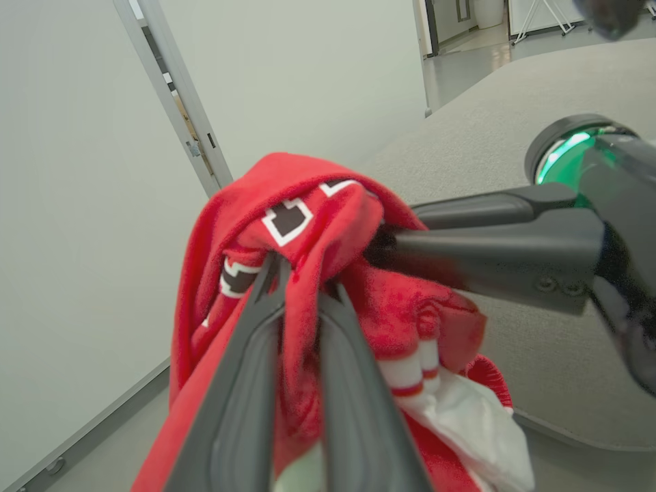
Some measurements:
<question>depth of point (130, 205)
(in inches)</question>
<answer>28 inches</answer>
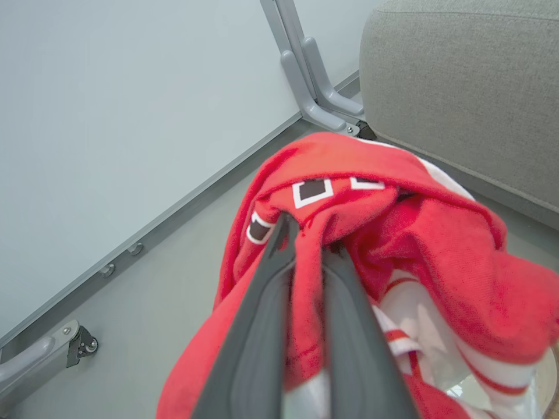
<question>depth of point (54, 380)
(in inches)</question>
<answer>26 inches</answer>
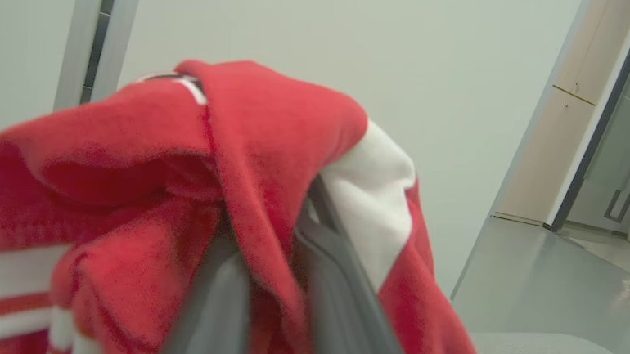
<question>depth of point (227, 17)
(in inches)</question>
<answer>27 inches</answer>
